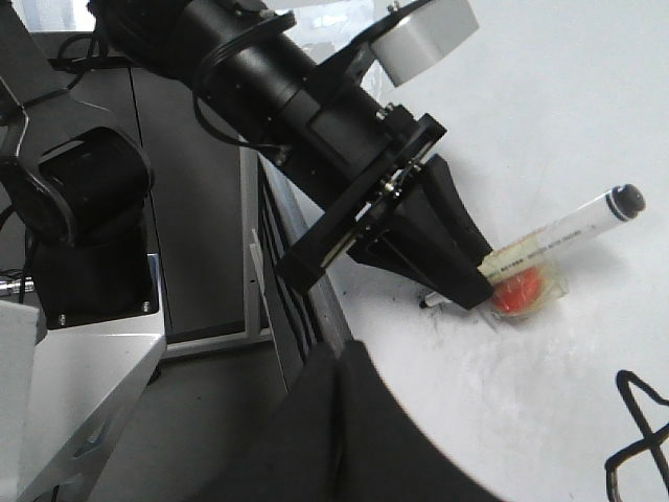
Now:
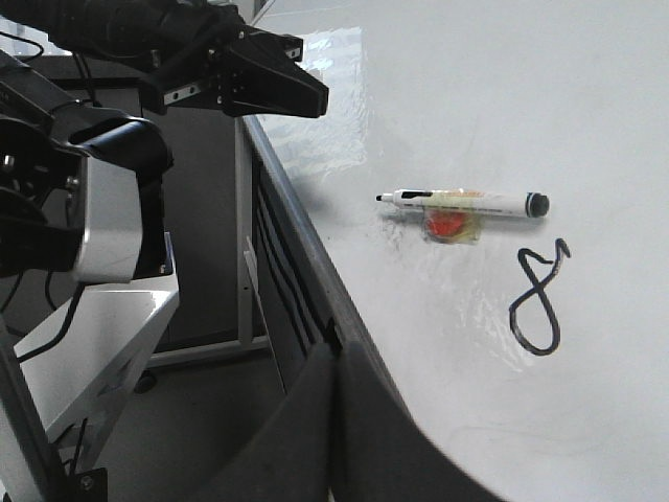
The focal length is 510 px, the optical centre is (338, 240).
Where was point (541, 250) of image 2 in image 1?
[654, 380]
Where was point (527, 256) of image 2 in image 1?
[631, 385]
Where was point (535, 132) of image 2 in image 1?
[638, 189]
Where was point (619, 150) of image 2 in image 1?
out of view
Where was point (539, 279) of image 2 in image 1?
[653, 428]
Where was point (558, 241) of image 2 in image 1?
out of view
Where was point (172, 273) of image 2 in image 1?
[159, 310]
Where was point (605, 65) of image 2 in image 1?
out of view
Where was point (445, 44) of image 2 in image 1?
[499, 43]
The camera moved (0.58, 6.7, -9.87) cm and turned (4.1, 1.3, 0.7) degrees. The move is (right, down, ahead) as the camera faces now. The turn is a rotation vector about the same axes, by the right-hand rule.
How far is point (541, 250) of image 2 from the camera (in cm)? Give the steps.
Match in image 1: (654, 380)
Lens distortion: small
Without the rotation = (654, 380) rotated by (-4.1, -1.3, -0.7) degrees = (647, 414)
Shift in y = 414 - 250 = 164 px
Pixels from centre = 414 - 240 = 174 px
Depth = (focal length * move down - pixels from centre * move ahead) / shift = (510 * 6.7 - 174 * (-9.87)) / 164 = (3417 - (-1717.38)) / 164 = 5134.38 / 164 = 31.3 cm
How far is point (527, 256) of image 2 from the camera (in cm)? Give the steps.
Match in image 1: (631, 385)
Lens distortion: small
Without the rotation = (631, 385) rotated by (-4.1, -1.3, -0.7) degrees = (624, 420)
Shift in y = 420 - 256 = 164 px
Pixels from centre = 420 - 240 = 180 px
Depth = (focal length * move down - pixels from centre * move ahead) / shift = (510 * 6.7 - 180 * (-9.87)) / 164 = (3417 - (-1776.6)) / 164 = 5193.6 / 164 = 31.7 cm
